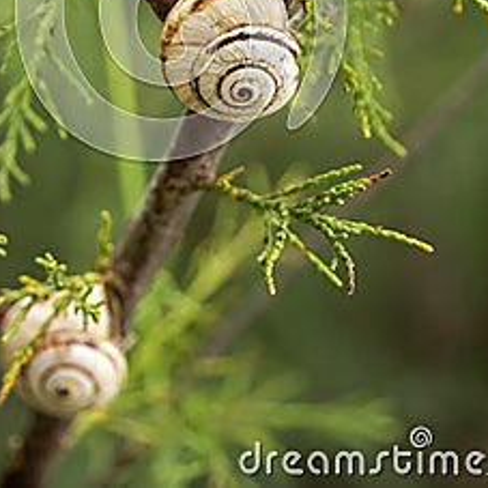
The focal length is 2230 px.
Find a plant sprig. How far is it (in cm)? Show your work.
Position in the image: (317, 218)
Edges: (213, 188), (433, 248)
Size in the image = √((433 − 213)² + (248 − 188)²) = 228 px
Physical size ≈ 2.7 cm
Depth = focal length × physical size ÷ size in the image = 2230 × 2.7 ÷ 228 = 26.4 cm
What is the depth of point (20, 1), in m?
0.275
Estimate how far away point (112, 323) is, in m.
0.300
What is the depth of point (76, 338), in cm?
28.8
